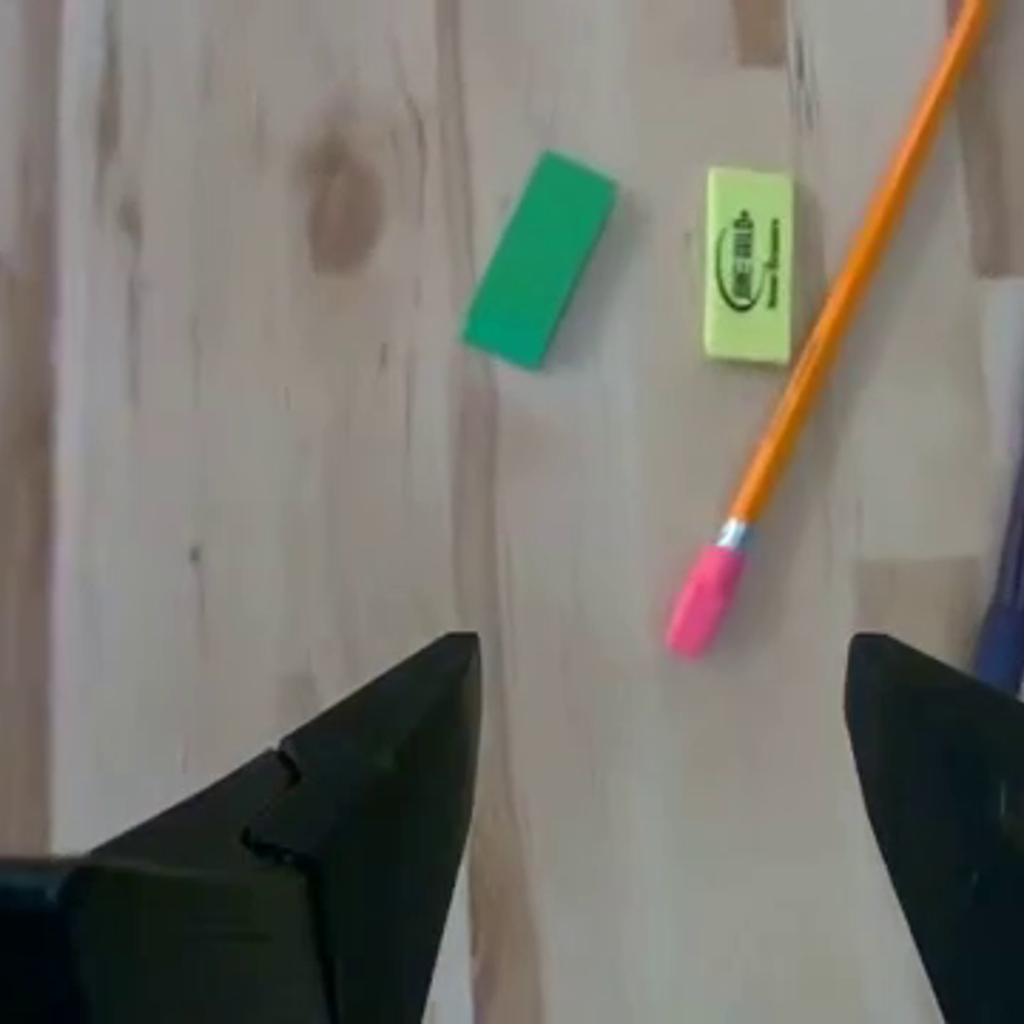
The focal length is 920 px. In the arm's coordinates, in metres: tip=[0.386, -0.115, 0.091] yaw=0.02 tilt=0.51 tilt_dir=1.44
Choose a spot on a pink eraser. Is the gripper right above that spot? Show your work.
Pink eraser: at (709, 587)
Spot straight below the gripper: (606, 674)
Gap right in the image ≈ 0.022 m
Gap up in the image ≈ 0.019 m
Image right, in the arm's axes = (cos(yaw), sin(yaw)) = (cos(0.02), sin(0.02)) = (1.000, 0.020)
Image up, in the arm's axes = (-sin(yaw), cos(yaw)) = (-0.020, 1.000)
Move = gap right * image right + gap up * image up = 0.022 * (1.000, 0.020) + 0.019 * (-0.020, 1.000) = (0.022, 0.019) m
New position = tip + move = (0.386, -0.115) + (0.022, 0.019) = (0.408, -0.096) m
Distance to move = sqrt(0.022^2 + 0.019^2) = 0.029 m
Lined up (within 0.02 m)? 0.029 >= 0.02, so no
